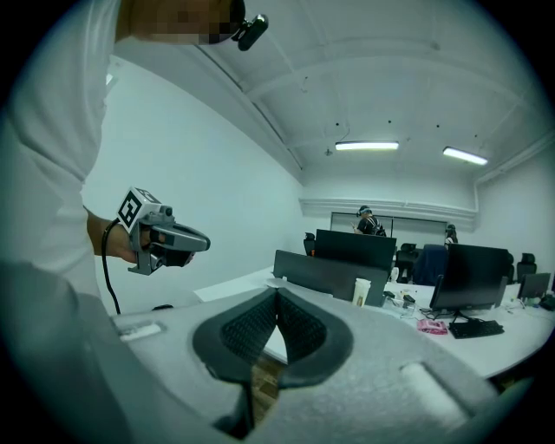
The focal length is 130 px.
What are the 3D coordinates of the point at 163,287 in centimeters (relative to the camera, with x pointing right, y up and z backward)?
(-109.0, -63.7, -91.5)

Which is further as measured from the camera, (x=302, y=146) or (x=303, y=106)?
(x=302, y=146)

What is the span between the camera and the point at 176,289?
40.46 inches

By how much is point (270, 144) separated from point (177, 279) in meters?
2.974

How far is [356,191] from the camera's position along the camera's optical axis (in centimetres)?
337.8

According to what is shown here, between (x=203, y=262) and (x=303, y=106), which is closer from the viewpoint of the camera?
(x=203, y=262)

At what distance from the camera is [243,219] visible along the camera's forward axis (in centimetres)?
190.3

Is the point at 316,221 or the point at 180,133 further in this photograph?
the point at 316,221

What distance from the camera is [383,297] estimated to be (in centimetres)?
65.5

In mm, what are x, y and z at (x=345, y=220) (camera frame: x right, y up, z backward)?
(2071, -14, -3781)

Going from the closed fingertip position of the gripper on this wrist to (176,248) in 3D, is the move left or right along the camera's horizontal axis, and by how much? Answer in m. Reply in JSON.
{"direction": "left", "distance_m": 0.178}

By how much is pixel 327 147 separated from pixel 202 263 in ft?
12.311

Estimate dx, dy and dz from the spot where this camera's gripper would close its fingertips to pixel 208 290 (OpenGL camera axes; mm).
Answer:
(-440, -399, -610)

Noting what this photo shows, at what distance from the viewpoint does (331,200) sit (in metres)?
3.341

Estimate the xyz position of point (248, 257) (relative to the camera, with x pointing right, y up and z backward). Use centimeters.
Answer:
(-48.1, -58.9, -201.1)

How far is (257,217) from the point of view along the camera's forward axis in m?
2.197

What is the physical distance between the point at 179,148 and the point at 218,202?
28.76 inches

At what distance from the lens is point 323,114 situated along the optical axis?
2.159 metres

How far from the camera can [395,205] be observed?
2.596 meters

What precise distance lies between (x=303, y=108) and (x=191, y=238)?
3.048m

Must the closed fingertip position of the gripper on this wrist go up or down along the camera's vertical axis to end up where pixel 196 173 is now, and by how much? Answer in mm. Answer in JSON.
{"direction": "up", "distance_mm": 557}

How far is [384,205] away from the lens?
9.329 ft

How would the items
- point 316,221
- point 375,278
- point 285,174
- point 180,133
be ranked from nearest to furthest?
point 375,278, point 180,133, point 285,174, point 316,221

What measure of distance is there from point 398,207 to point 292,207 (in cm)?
287.6

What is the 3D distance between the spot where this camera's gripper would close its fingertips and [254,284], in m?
0.939

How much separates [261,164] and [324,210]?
8.403 feet

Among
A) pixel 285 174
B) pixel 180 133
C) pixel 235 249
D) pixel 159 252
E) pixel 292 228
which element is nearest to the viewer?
pixel 159 252
